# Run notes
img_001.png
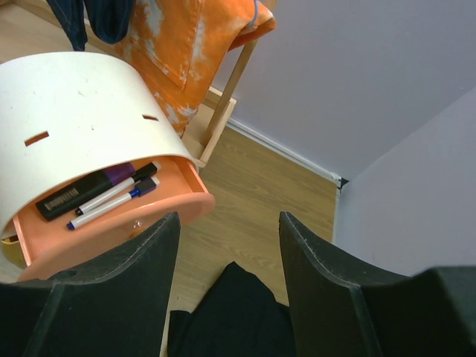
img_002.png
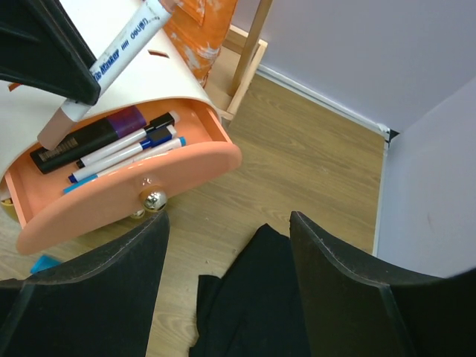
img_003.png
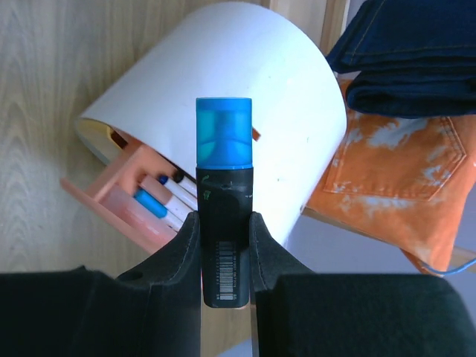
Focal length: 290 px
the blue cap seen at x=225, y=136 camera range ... 0.132 metres
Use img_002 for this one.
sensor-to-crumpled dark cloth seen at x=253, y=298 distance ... 0.419 metres
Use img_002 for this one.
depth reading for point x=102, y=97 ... 0.225 metres
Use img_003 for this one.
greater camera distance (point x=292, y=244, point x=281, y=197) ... point x=292, y=244
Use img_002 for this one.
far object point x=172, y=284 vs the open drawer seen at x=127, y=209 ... point x=172, y=284
